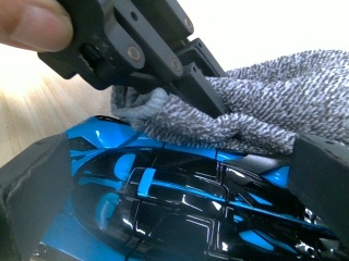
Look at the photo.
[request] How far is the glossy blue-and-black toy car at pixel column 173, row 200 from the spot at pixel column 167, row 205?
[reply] 0.1 in
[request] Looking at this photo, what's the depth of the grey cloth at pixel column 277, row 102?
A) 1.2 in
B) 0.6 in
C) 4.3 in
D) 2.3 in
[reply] C) 4.3 in
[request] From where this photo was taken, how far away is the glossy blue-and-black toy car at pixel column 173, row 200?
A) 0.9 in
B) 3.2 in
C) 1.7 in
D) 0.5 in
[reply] B) 3.2 in
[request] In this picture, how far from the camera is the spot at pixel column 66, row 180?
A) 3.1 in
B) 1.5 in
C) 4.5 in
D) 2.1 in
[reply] A) 3.1 in
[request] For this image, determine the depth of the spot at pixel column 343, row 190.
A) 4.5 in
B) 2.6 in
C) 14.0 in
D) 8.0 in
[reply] B) 2.6 in
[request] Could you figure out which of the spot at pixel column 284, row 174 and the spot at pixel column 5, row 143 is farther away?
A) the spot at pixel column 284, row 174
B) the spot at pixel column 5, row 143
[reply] B) the spot at pixel column 5, row 143
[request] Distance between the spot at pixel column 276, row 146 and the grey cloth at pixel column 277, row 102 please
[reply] 0.8 in
